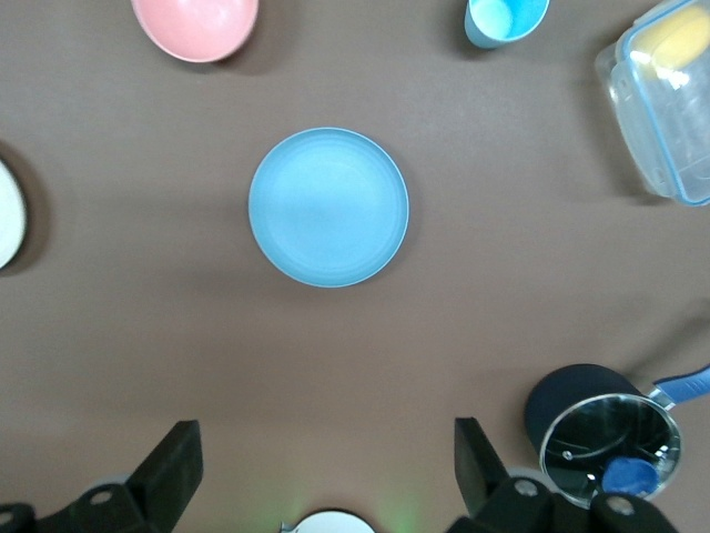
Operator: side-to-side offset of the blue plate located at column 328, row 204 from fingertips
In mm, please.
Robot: left 22
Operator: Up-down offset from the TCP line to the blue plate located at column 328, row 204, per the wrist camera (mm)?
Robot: up 95
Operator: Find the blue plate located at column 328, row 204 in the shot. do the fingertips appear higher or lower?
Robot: lower
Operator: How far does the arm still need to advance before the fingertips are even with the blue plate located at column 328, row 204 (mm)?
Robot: 400
